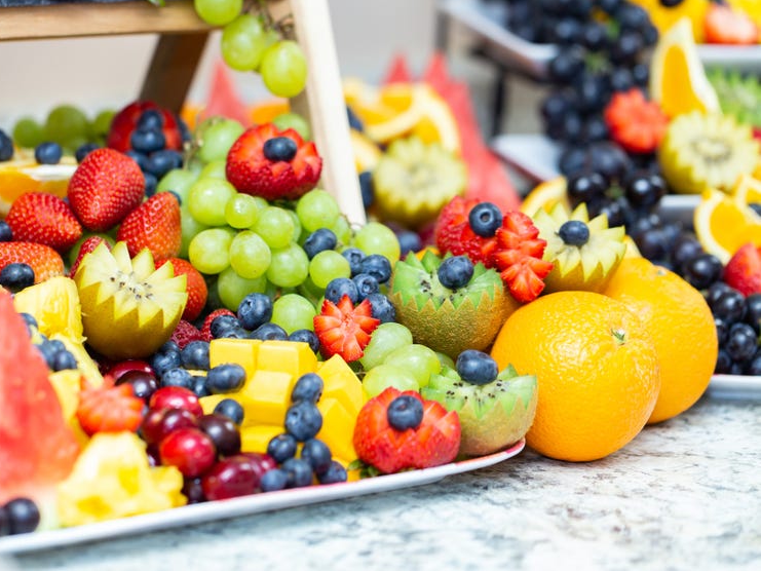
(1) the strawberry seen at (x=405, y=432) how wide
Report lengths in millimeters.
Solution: roughly 45 millimeters
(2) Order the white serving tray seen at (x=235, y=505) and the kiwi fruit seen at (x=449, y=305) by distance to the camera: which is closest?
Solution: the white serving tray
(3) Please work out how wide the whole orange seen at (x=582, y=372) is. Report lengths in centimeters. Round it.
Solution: roughly 8 centimeters
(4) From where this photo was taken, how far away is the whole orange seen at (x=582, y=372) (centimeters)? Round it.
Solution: roughly 76 centimeters
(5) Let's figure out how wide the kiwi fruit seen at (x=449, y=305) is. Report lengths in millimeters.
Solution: roughly 57 millimeters
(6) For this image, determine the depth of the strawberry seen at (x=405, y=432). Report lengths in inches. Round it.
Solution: roughly 28 inches
